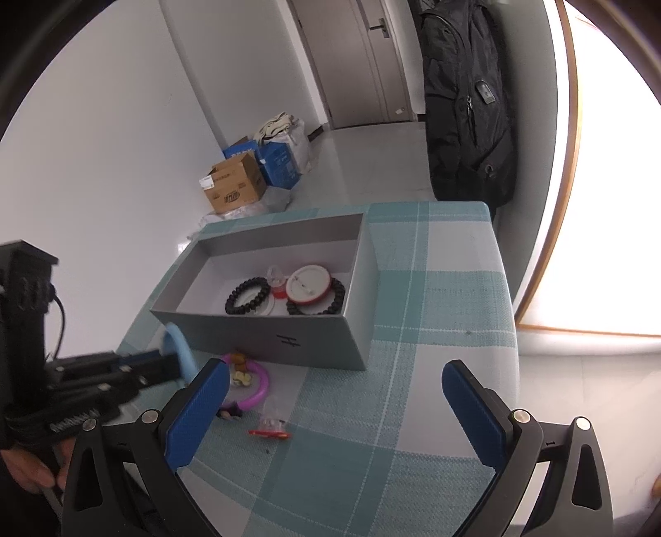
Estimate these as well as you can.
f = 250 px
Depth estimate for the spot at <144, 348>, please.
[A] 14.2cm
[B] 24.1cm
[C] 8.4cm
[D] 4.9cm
[B]
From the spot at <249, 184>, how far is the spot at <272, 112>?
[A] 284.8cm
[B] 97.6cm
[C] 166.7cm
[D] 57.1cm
[B]
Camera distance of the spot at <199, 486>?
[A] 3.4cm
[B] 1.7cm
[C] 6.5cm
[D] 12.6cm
[D]
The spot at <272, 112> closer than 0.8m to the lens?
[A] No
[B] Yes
[A]
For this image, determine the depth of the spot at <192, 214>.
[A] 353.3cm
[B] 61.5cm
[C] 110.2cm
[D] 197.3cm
[C]
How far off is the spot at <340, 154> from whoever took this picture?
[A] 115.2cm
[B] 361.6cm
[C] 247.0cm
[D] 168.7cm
[D]
